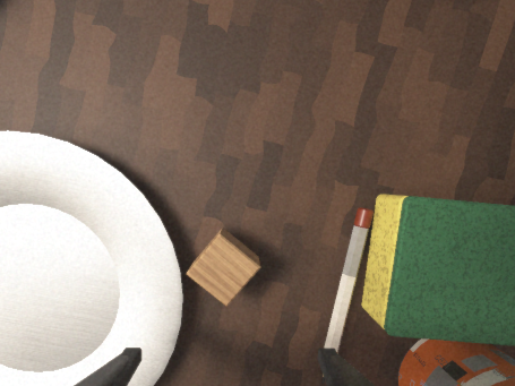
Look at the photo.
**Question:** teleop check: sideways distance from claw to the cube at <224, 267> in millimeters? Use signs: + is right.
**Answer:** -4

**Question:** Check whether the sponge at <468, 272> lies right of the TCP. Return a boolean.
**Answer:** true

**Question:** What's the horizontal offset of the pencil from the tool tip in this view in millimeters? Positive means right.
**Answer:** +71

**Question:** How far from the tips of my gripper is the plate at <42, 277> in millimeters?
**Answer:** 127

